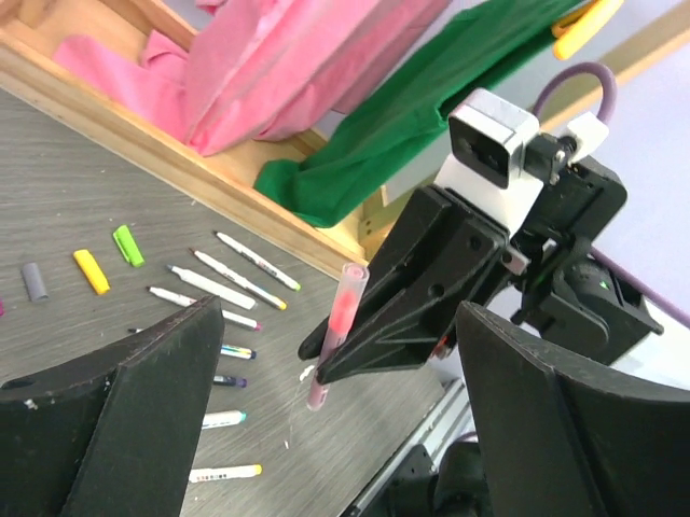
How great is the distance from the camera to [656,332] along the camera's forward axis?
0.283 metres

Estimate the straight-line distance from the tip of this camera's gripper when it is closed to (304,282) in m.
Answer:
0.440

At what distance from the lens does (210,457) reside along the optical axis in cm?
38.2

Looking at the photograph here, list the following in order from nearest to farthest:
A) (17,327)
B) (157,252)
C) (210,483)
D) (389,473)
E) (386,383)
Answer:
(17,327)
(210,483)
(157,252)
(389,473)
(386,383)

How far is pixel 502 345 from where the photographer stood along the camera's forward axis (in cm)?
10.6

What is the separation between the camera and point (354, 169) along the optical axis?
52.1 centimetres

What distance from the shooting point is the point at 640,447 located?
58 mm

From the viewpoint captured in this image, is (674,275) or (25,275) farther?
(674,275)

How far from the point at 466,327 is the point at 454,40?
0.550m

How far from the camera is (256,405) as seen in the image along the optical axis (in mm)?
442

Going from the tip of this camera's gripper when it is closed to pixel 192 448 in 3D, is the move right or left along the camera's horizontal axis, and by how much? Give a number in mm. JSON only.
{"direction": "left", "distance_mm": 41}

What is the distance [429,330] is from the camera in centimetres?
25.6

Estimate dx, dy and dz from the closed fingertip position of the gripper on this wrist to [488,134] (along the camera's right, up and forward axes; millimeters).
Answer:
(75, 81, 64)

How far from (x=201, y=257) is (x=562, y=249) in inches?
14.14

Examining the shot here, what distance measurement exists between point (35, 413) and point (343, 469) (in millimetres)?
484

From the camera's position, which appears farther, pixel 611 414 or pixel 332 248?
pixel 332 248

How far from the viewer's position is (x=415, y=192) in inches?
9.82

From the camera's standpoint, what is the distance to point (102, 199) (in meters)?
0.420

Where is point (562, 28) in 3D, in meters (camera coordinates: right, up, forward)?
(0.182, 0.195, 0.351)

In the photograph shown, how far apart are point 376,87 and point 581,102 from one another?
0.294 m

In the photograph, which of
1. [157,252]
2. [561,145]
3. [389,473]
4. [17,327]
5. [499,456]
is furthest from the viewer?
[389,473]

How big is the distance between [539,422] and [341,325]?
138mm

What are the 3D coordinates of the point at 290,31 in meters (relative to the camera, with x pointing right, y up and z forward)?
(-0.052, 0.217, 0.399)

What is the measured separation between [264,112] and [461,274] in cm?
39.0

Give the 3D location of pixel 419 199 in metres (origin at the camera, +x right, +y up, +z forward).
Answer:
(0.044, 0.035, 0.248)

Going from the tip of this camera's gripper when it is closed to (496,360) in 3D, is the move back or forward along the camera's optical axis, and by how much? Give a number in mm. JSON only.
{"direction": "back", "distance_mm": 39}

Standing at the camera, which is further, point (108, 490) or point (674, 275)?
point (674, 275)
